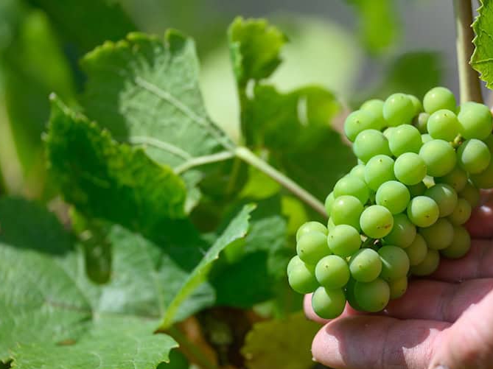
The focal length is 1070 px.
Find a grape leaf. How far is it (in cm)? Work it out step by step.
Location: (109, 174)
Edge pixels: (49, 132), (181, 217)
Size in the image = sqrt((181 - 49)**2 + (217 - 132)**2) = 157 px
Real size ~ 7.6 cm
Depth = focal length * real size / size in the image = 1070 * 7.6 / 157 = 51.8 cm
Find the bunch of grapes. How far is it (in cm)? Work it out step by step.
Location: (398, 202)
Edge pixels: (316, 312), (471, 102)
Size in the image = sqrt((471 - 316)**2 + (312 - 102)**2) = 261 px
Real size ~ 10.6 cm
Depth = focal length * real size / size in the image = 1070 * 10.6 / 261 = 43.5 cm
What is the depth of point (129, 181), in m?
0.52
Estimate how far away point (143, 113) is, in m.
0.56
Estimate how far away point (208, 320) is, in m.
0.54
